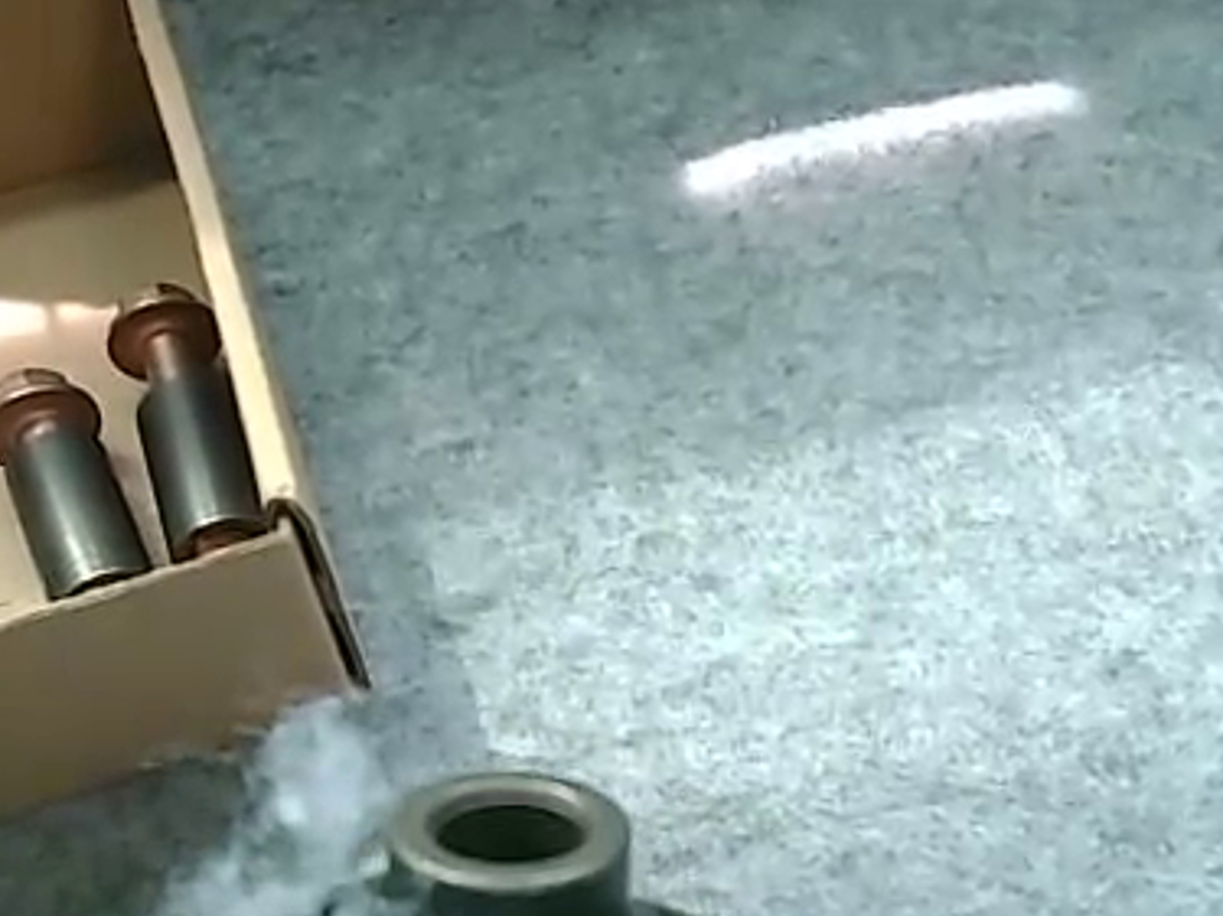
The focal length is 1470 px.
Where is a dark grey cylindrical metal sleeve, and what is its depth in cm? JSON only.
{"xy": [73, 516], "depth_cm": 24.2}
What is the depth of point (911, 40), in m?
0.32
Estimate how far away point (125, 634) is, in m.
0.20
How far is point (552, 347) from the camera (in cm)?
28.0
